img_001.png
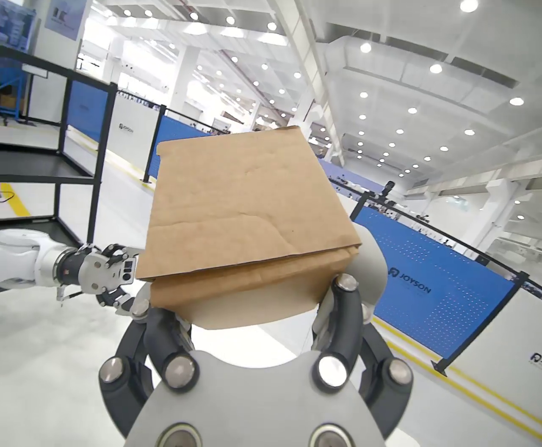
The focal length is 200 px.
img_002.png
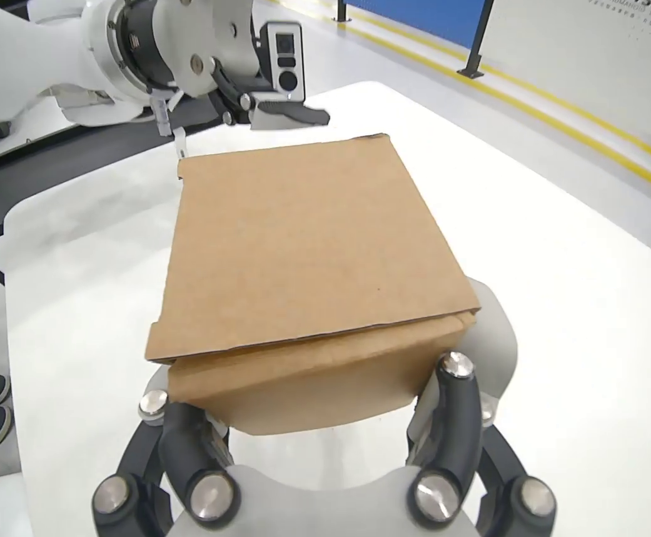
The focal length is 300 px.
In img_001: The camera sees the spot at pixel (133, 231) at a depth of two hundred four centimetres.
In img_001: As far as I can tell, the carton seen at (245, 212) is nine centimetres from the camera.
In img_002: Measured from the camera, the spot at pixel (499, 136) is one hundred fifty-seven centimetres away.
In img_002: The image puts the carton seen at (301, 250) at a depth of nine centimetres.
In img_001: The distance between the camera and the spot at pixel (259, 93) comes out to five hundred ninety-nine centimetres.
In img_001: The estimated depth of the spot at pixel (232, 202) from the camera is ten centimetres.
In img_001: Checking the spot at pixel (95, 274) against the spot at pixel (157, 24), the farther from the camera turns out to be the spot at pixel (157, 24).
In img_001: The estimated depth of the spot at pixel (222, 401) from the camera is five centimetres.
